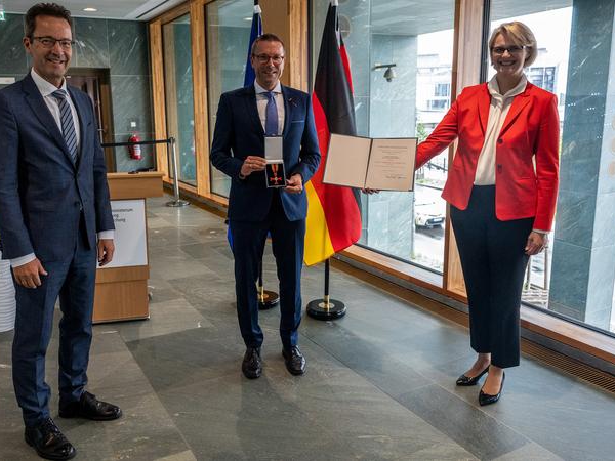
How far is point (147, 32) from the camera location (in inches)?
398

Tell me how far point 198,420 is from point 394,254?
2897 millimetres

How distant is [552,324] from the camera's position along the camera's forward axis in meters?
3.36

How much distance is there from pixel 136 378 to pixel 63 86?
1570mm

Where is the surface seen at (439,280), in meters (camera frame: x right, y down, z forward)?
(0.96, 0.36, 4.20)

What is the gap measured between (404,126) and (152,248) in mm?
2773

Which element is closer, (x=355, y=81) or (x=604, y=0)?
(x=604, y=0)

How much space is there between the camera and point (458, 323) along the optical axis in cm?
371

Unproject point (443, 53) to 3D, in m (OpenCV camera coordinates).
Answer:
(1.07, -1.41, 4.56)

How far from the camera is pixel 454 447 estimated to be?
93.1 inches

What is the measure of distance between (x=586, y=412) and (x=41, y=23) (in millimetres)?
2819

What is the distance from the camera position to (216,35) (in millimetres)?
7684

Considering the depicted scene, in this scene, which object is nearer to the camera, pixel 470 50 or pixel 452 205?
pixel 452 205

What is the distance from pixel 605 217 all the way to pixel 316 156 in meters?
1.79

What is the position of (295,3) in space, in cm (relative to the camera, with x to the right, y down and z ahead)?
(-11, -217, 537)

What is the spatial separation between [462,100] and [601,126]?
43.6 inches

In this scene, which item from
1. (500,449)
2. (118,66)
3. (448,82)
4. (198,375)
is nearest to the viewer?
(500,449)

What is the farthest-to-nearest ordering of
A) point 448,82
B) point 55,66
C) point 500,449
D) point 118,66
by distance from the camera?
point 118,66 > point 448,82 > point 500,449 > point 55,66

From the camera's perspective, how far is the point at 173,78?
31.1 ft

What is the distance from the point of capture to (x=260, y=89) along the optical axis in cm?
275

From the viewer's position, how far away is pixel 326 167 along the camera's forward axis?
3021 mm

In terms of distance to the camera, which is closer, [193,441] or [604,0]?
[193,441]

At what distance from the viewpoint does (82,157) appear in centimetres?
213
